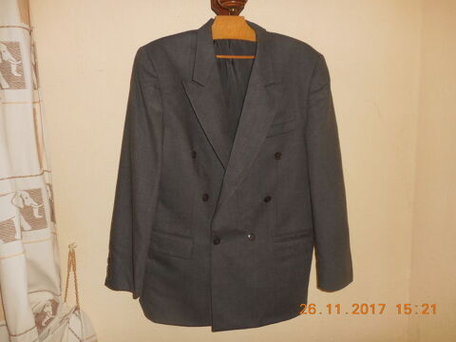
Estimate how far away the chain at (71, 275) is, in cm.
97.0
